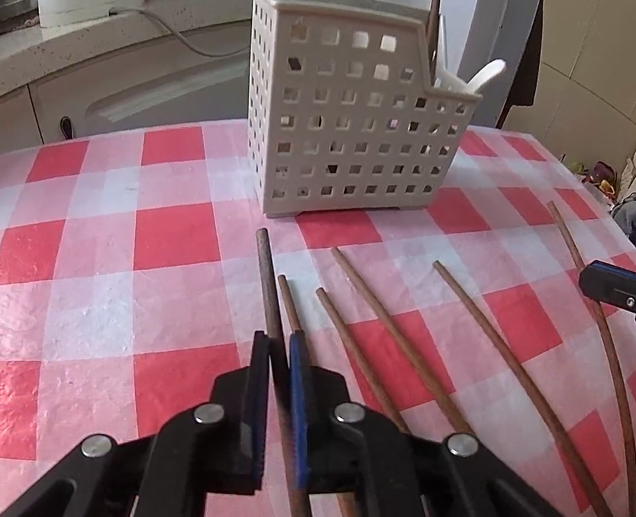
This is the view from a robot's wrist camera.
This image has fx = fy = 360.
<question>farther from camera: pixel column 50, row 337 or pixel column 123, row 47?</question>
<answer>Pixel column 123, row 47 is further away.</answer>
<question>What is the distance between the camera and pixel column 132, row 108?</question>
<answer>The depth is 43 centimeters.</answer>
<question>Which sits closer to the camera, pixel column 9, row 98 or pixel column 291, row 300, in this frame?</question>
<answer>Pixel column 291, row 300, by the look of it.</answer>
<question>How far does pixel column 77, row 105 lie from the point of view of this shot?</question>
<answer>Looks like 35 centimeters.</answer>
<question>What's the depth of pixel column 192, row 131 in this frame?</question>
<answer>Somewhere near 32 centimeters.</answer>
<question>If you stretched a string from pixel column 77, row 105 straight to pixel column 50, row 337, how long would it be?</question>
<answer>Looks like 34 centimeters.</answer>
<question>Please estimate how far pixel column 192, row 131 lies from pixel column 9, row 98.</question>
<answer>About 23 centimeters, straight-line.</answer>
